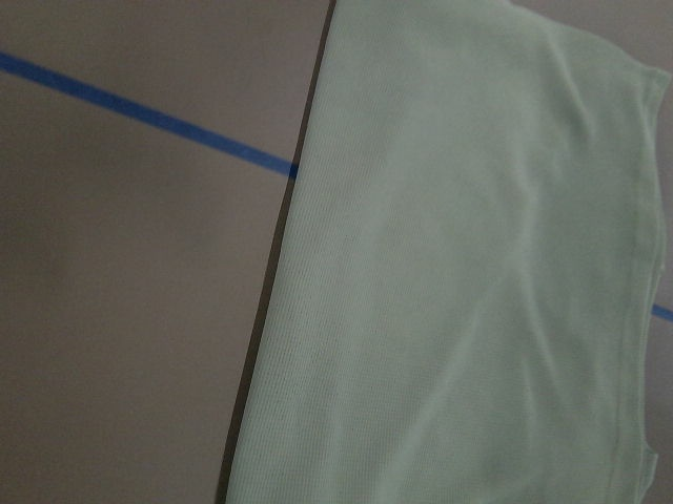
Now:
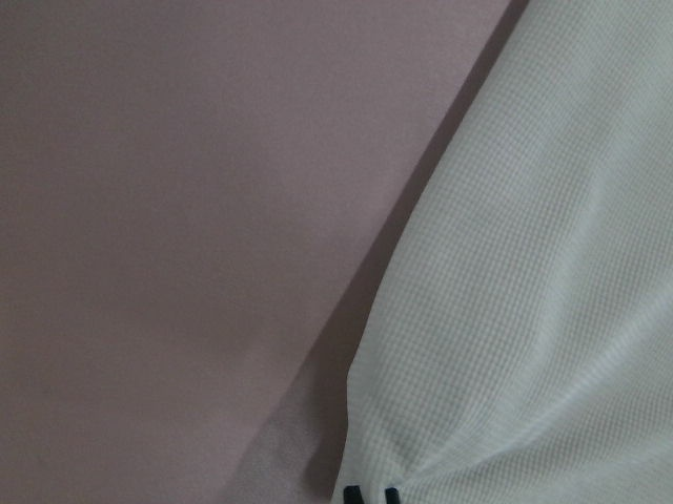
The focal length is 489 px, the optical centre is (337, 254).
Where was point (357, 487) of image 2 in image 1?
out of view
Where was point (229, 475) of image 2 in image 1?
out of view
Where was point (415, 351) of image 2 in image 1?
out of view
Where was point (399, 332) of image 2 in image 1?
out of view
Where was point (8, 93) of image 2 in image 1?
out of view
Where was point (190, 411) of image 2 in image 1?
out of view
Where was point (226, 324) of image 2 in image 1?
out of view
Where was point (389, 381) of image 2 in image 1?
out of view
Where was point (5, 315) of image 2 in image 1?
out of view
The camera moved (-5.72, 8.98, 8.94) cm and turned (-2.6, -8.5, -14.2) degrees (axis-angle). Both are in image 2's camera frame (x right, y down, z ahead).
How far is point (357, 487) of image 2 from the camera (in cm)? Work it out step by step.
Same point in image 1: out of view, so can't triangulate
Depth by eye ≈ 16.7 cm
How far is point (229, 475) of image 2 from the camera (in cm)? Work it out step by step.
Same point in image 1: out of view, so can't triangulate
Depth by eye ≈ 17.1 cm
